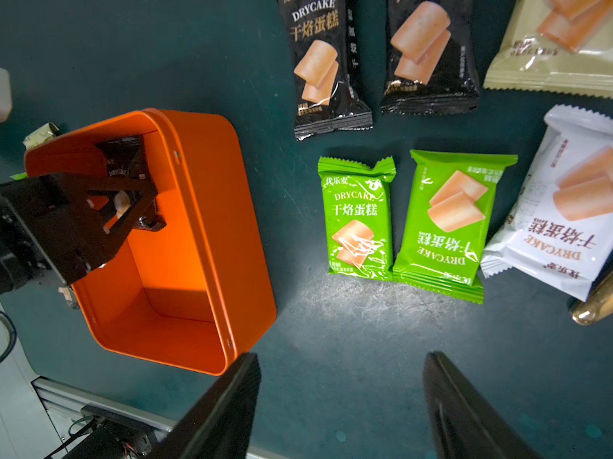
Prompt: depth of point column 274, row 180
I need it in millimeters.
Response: It's about 208 mm away.

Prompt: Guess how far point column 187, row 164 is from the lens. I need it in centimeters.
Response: Approximately 16.5 cm.

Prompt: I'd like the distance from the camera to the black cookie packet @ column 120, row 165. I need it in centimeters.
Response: Approximately 25.9 cm.

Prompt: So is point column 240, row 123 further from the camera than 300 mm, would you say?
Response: no

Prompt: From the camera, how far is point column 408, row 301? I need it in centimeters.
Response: I'd estimate 18.3 cm.

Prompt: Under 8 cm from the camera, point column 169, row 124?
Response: no

